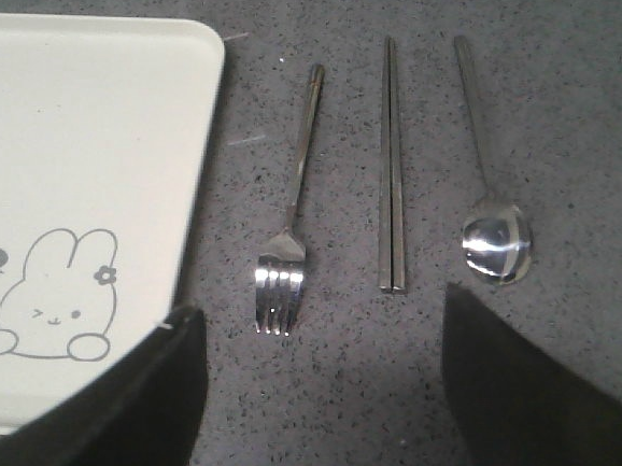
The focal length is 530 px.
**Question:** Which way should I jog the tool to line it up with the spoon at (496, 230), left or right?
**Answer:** right

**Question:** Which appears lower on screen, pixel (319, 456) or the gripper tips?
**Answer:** pixel (319, 456)

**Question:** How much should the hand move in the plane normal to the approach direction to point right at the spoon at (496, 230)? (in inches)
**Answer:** right: 3.7 inches, then down: 1.9 inches

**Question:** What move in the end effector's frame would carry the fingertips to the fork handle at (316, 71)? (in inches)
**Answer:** left: 0.2 inches, then up: 1.0 inches, then forward: 10.5 inches

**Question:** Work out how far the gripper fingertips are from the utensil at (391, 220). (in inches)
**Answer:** 7.3 inches

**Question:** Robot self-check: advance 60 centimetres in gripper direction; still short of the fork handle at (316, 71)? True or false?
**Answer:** false

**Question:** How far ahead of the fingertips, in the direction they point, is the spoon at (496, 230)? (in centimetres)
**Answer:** 16.9 centimetres

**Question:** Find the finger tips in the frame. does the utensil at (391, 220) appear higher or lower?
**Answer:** higher

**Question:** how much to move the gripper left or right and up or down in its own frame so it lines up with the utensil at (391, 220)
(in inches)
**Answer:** right: 1.5 inches, then down: 1.8 inches

